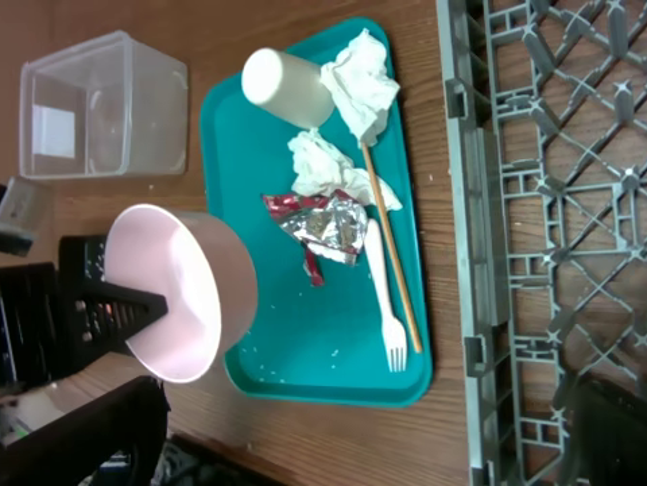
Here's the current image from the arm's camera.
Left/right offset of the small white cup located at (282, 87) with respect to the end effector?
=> left 0.090 meters
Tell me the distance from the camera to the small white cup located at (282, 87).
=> 0.436 meters
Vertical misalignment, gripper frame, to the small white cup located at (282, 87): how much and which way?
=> up 0.030 meters
